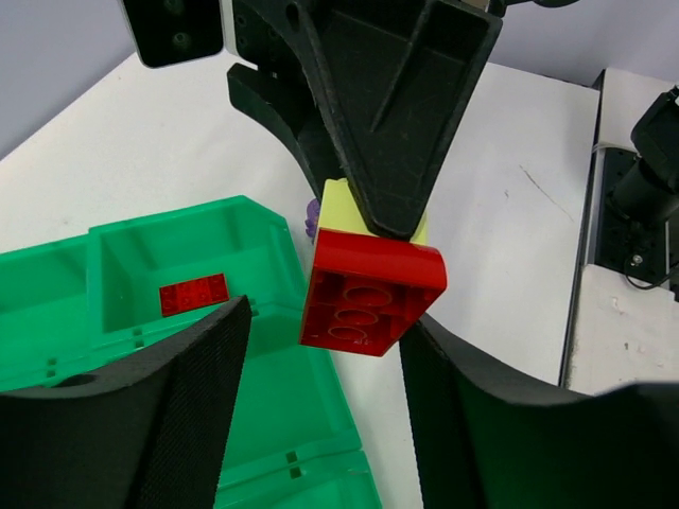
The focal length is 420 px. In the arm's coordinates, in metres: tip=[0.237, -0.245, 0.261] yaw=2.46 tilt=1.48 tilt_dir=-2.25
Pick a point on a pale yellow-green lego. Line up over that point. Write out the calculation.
Pale yellow-green lego: pixel (341, 214)
Going straight down, the gripper lands at: (331, 431)
Offset right in the picture ≈ 0.007 m
Offset up in the picture ≈ 0.008 m
Picture right, in the arm's axes = (cos(yaw), sin(yaw)) = (cos(2.46), sin(2.46)) = (-0.777, 0.630)
Picture up, in the arm's axes = (-sin(yaw), cos(yaw)) = (-0.630, -0.777)
Move = offset right * picture right + offset up * picture up = 0.007 * (-0.777, 0.630) + 0.008 * (-0.630, -0.777) = (-0.010, -0.002) m
Goal = tip + move = (0.237, -0.245) + (-0.010, -0.002) = (0.227, -0.247) m
Length of the move = sqrt((-0.010)^2 + (-0.002)^2) = 0.010 m
Already lined up (within 0.02 m)? 0.010 < 0.02, so yes
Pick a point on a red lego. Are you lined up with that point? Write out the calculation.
Red lego: pixel (373, 285)
Going straight down, the gripper lands at: (331, 431)
Offset right in the picture ≈ 0.015 m
Offset up in the picture ≈ -0.016 m (measured parallel to the ground, though from here the point appears above the landing spot)
Picture right, in the arm's axes = (cos(yaw), sin(yaw)) = (cos(2.46), sin(2.46)) = (-0.777, 0.630)
Picture up, in the arm's axes = (-sin(yaw), cos(yaw)) = (-0.630, -0.777)
Move = offset right * picture right + offset up * picture up = 0.015 * (-0.777, 0.630) + (-0.016) * (-0.630, -0.777) = (-0.002, 0.022) m
Goal = tip + move = (0.237, -0.245) + (-0.002, 0.022) = (0.235, -0.223) m
Length of the move = sqrt((-0.002)^2 + 0.022^2) = 0.022 m
Lined up (within 0.02 m)? 0.022 >= 0.02, so no
